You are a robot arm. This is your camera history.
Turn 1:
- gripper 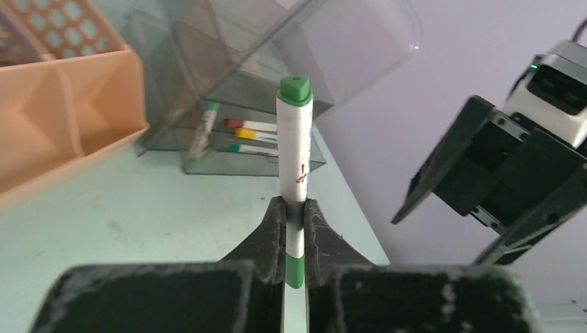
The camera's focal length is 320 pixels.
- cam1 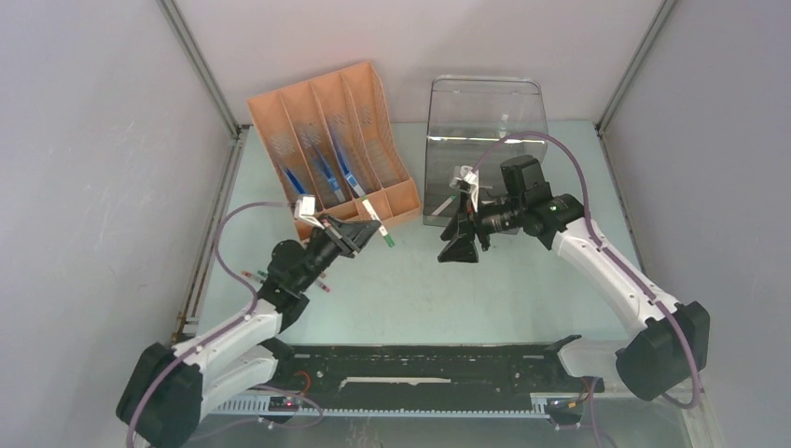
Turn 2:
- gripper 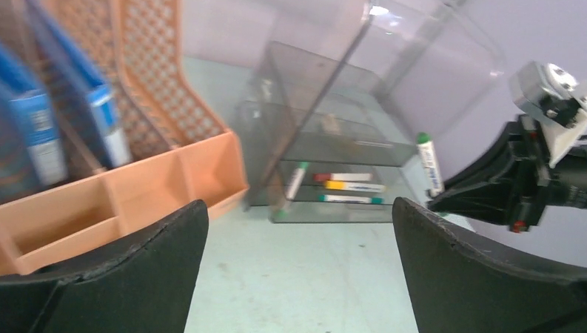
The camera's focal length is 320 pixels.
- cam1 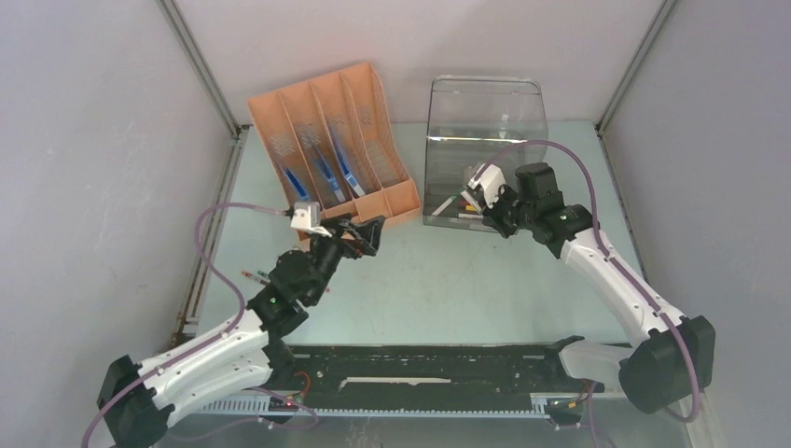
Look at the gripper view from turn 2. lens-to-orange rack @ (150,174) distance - 34.9 centimetres
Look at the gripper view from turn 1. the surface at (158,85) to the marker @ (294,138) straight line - 28.9 centimetres
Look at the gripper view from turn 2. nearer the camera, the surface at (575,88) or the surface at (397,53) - the surface at (575,88)
